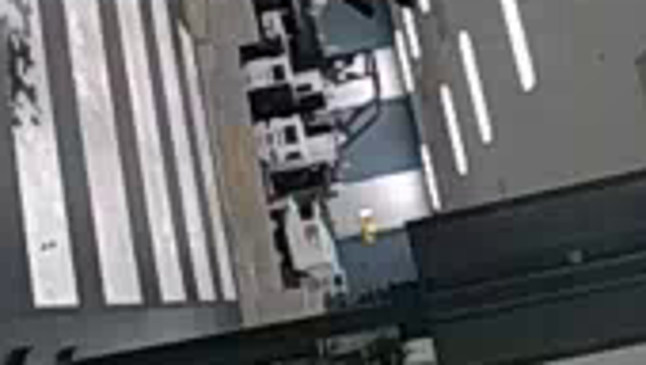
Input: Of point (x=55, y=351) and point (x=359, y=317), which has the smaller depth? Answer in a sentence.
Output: Weighing point (x=55, y=351) against point (x=359, y=317) for camera distance, the nearer is point (x=359, y=317).
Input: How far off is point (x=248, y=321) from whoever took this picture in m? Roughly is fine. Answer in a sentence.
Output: The distance from the camera to point (x=248, y=321) is 7.0m.
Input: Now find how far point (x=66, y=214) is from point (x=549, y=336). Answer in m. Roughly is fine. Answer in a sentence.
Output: From point (x=549, y=336) to point (x=66, y=214) it is 1.9m.
